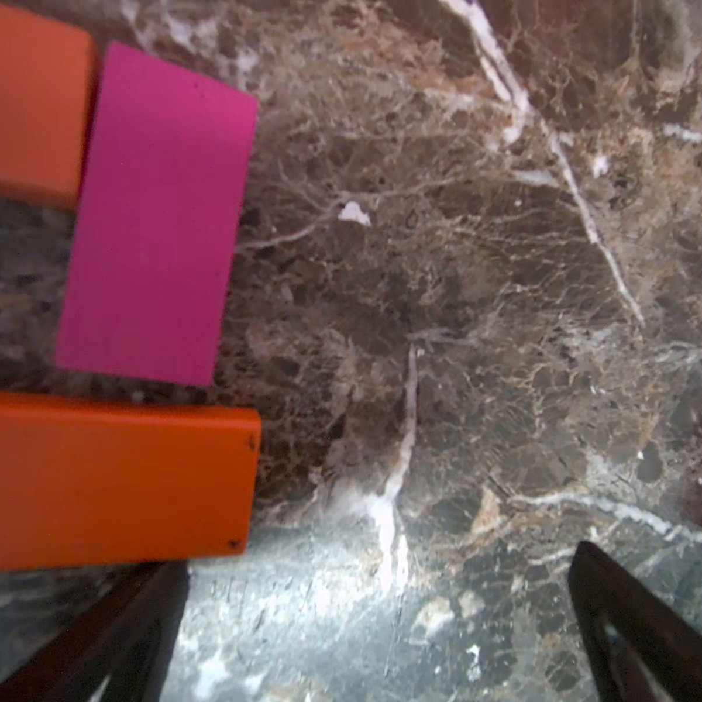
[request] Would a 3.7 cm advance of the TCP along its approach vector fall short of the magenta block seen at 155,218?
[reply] No
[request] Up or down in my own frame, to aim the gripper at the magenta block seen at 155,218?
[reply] Up
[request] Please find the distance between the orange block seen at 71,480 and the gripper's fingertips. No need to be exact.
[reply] Around 3 in
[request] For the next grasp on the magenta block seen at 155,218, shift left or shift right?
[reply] Left
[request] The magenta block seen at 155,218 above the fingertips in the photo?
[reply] Yes
